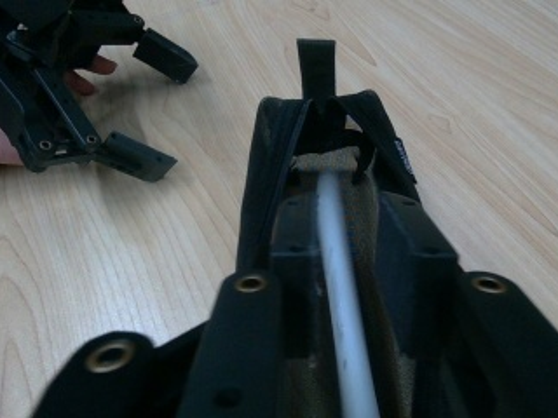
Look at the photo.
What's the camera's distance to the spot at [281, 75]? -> 29.2 cm.
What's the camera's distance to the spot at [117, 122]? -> 27.9 cm.
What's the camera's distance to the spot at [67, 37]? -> 22.8 cm.
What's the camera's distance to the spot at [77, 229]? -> 23.4 cm.
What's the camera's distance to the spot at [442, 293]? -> 7.3 cm.
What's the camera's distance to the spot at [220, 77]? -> 29.7 cm.
